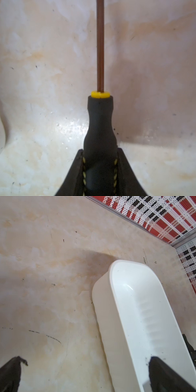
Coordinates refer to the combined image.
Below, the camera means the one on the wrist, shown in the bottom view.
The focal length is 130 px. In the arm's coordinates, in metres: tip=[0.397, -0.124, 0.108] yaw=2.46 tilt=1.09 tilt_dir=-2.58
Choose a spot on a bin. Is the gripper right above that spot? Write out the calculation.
Bin: pixel (106, 315)
Going straight down, the gripper lands at: (38, 369)
Offset right in the picture ≈ 0.089 m
Offset up in the picture ≈ 0.072 m
Picture right, in the arm's axes = (cos(yaw), sin(yaw)) = (cos(2.46), sin(2.46)) = (-0.777, 0.630)
Picture up, in the arm's axes = (-sin(yaw), cos(yaw)) = (-0.630, -0.777)
Move = offset right × picture right + offset up × picture up = 0.089 × (-0.777, 0.630) + 0.072 × (-0.630, -0.777) = (-0.115, 0.000) m
Goal = tip + move = (0.397, -0.124) + (-0.115, 0.000) = (0.282, -0.124) m
Length of the move = √((-0.115)² + 0.000²) = 0.115 m
Lined up (within 0.02 m)? 0.115 ≥ 0.02, so no
